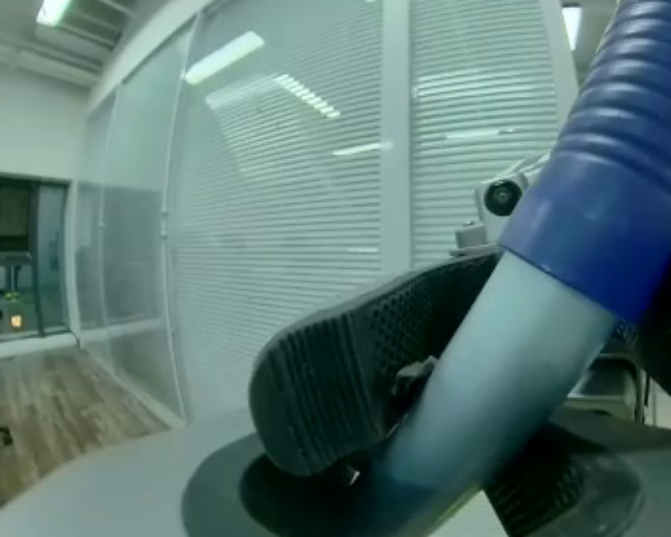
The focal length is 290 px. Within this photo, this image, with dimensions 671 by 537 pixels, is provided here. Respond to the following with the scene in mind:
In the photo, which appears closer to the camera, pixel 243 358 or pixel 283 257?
pixel 283 257

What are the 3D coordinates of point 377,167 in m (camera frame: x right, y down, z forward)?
(0.113, -0.292, 0.791)

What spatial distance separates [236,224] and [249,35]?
86.6 cm

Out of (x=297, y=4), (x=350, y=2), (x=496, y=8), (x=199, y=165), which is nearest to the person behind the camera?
(x=496, y=8)

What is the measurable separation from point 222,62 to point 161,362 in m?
1.651

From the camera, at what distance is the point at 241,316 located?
3.826 feet

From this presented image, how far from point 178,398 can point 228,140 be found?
1363 millimetres

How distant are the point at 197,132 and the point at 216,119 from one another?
0.512 feet

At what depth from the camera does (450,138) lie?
26.37 inches

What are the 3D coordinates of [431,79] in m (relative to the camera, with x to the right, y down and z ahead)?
(0.246, -0.536, 0.681)

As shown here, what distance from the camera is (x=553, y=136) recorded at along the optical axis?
0.520 meters

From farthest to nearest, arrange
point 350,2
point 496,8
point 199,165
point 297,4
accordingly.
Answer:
point 199,165 > point 297,4 > point 350,2 > point 496,8

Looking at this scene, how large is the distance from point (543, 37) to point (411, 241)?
68.2 cm

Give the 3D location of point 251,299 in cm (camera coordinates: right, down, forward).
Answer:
(-32.2, 11.7, 112.4)

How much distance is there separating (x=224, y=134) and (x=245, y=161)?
0.214m

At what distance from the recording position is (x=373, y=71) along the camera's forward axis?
0.777 meters

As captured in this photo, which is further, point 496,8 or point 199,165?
point 199,165

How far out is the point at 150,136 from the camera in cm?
161.2

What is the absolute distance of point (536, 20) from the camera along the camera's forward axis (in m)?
0.490

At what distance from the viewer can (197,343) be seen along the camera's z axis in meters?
1.384

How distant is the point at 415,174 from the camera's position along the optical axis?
2.402 feet

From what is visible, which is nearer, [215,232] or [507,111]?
[507,111]

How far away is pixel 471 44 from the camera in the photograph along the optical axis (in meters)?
0.605
